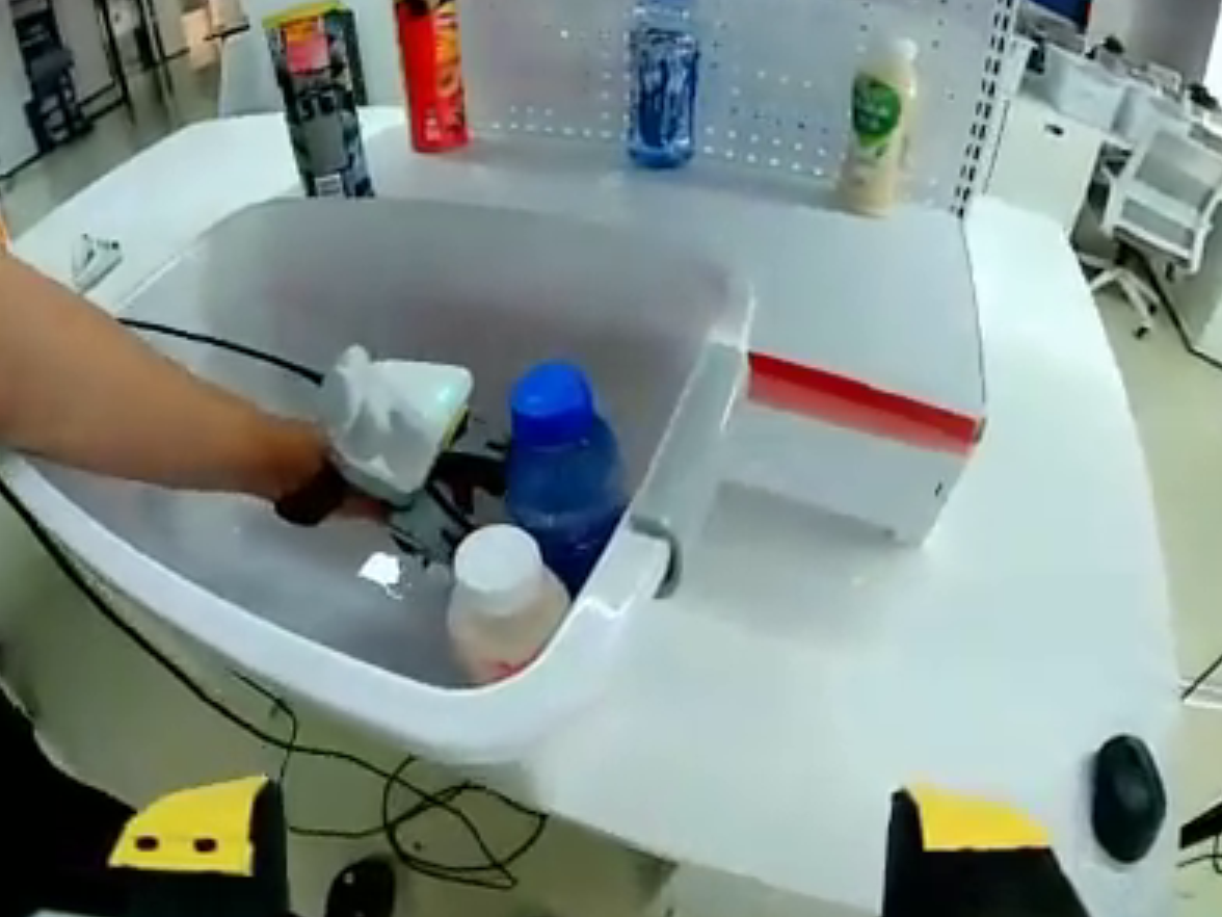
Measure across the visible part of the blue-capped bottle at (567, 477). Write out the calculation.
True size ≈ 5.8 cm
Edges: (506, 477), (618, 477)
Size in pixels = 618 − 506 = 112 px
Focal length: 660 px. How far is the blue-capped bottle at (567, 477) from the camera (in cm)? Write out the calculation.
Distance from the camera = focal length × true size ÷ size in pixels = 660 × 5.8 ÷ 112 = 34.2 cm
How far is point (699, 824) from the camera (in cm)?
36.4
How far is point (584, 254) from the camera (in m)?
0.387
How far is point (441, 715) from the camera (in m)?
0.185
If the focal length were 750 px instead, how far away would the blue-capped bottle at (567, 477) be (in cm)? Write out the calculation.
Distance from the camera = focal length × true size ÷ size in pixels = 750 × 5.8 ÷ 112 = 38.8 cm
